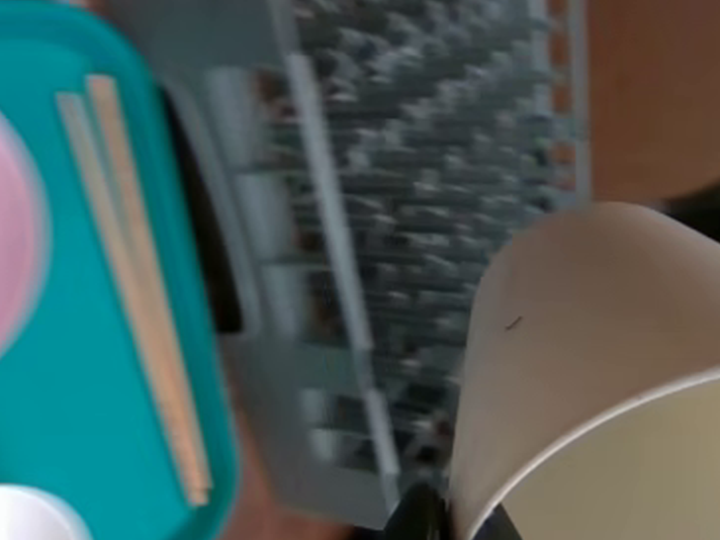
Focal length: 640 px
how far away is point (537,258) from the camera in this shot
[millimetres] A rough figure will do.
133 millimetres
Identify whichever of point (649,382) and point (285,376) lies farther from the camera.
point (285,376)
Find the distance between point (252,392) and the camera. [millimetres] A rough figure will do.
424 millimetres
Estimate the camera's range to point (240,414). [millimetres] A rough figure will do.
437 millimetres
Tell me the distance from the viewpoint to point (594,479). [millimetres] A rough figure will do.
136 millimetres
